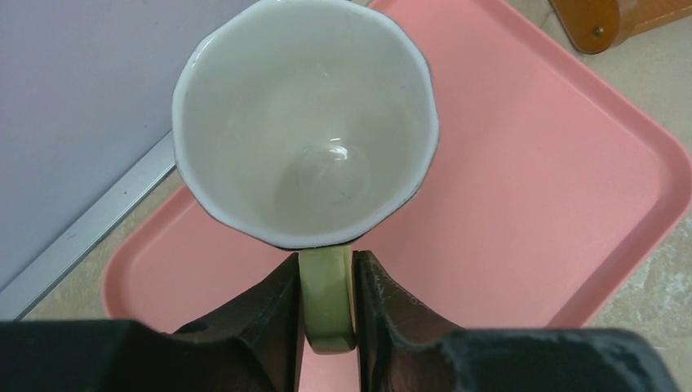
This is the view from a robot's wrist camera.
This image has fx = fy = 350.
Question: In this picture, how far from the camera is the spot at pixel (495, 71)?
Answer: Close to 22.1 cm.

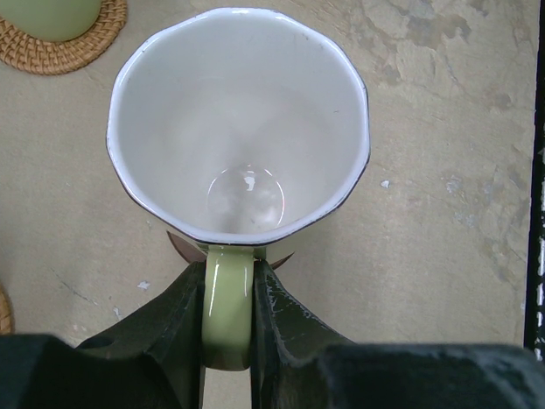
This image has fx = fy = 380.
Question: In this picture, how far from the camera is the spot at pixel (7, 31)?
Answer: Close to 24.6 cm.

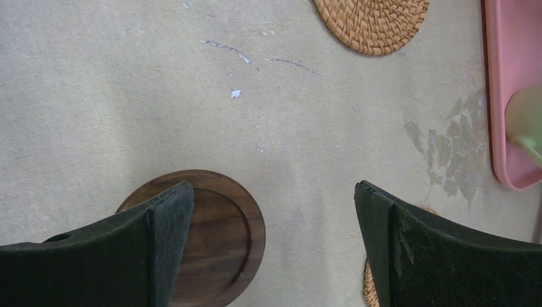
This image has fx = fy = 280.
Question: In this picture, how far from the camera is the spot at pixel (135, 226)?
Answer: Close to 8.9 cm.

